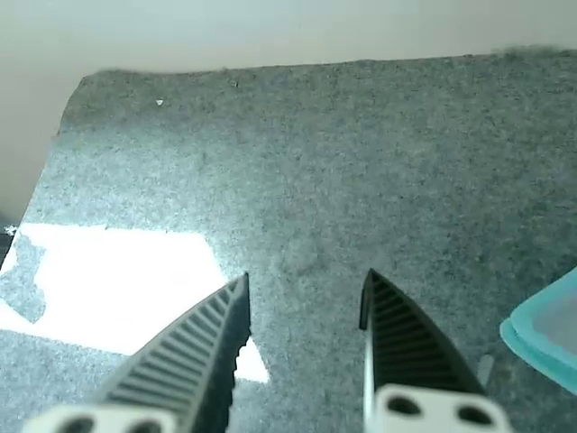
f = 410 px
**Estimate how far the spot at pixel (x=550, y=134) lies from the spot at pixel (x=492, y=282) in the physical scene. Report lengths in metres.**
0.15

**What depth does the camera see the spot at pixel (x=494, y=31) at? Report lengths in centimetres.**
41

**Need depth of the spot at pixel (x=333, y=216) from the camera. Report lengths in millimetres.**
377

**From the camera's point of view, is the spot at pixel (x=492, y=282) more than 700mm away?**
no

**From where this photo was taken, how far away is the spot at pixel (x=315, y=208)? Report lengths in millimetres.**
383

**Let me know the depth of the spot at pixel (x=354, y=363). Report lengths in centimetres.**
33

